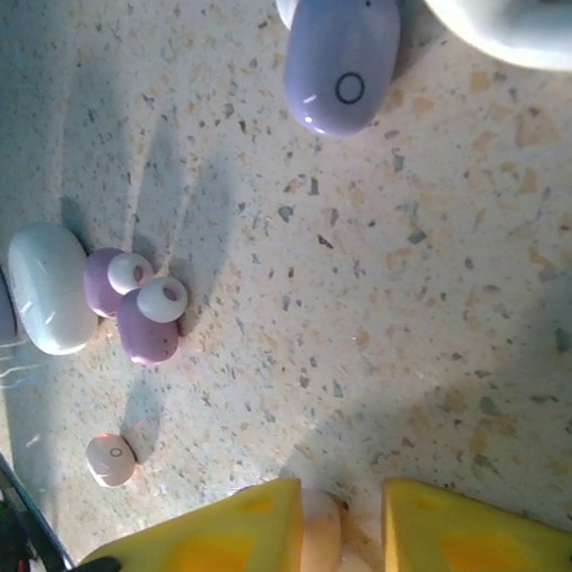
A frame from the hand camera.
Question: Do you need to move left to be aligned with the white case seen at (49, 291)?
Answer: yes

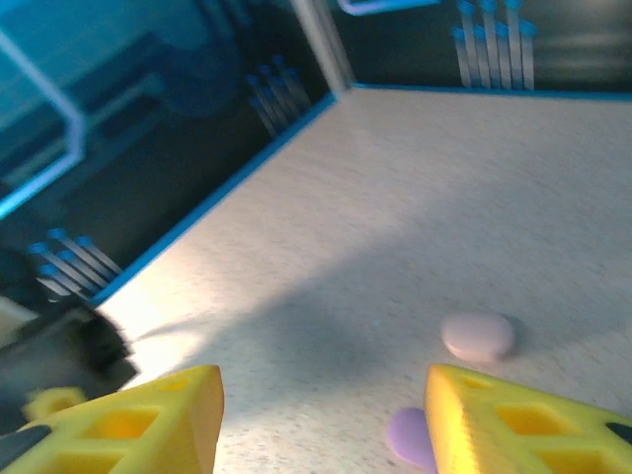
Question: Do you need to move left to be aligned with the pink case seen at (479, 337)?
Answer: no

